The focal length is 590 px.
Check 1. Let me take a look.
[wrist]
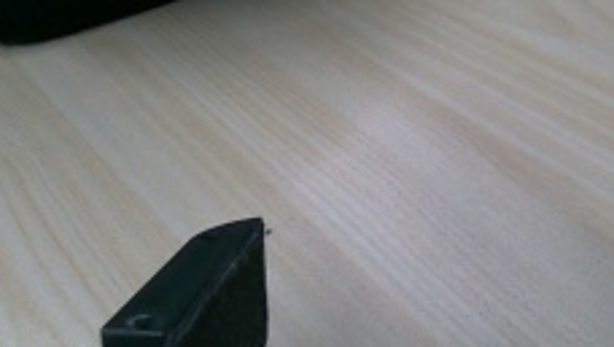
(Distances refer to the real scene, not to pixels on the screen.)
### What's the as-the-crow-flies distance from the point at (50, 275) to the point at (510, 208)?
Roughly 0.12 meters

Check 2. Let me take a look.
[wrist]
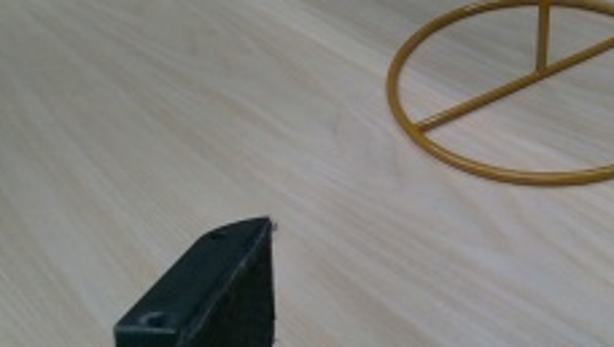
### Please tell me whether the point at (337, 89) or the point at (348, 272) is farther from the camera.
The point at (337, 89)

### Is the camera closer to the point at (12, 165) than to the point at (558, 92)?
No

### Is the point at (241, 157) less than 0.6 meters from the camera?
Yes

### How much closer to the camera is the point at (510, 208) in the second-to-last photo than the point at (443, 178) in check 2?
0.11 meters

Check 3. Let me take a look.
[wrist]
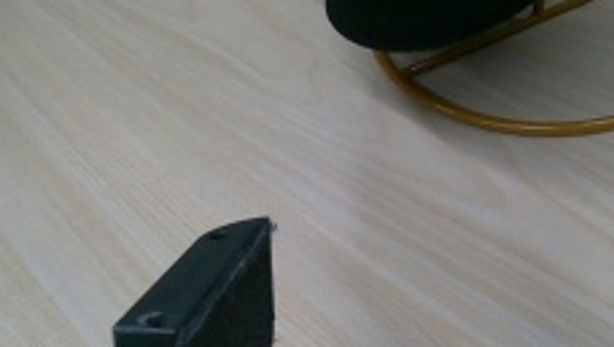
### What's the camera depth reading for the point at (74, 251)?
Roughly 0.23 meters

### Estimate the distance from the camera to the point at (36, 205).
Roughly 0.25 meters

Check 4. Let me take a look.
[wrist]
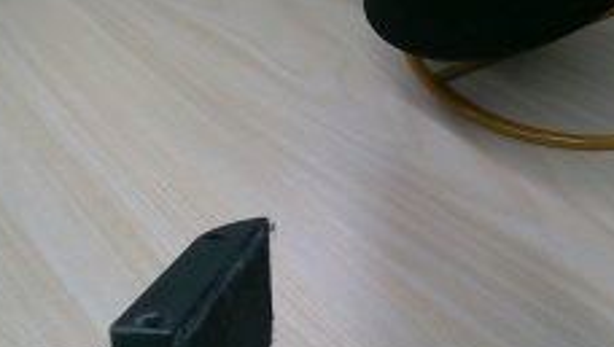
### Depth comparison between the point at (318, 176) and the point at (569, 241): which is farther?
The point at (318, 176)

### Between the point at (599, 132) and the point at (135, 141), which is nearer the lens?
The point at (599, 132)

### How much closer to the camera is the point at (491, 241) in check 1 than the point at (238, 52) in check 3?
0.16 meters

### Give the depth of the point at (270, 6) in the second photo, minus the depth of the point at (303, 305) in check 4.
0.22 meters

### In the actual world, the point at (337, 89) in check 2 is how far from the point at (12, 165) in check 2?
Roughly 0.17 meters

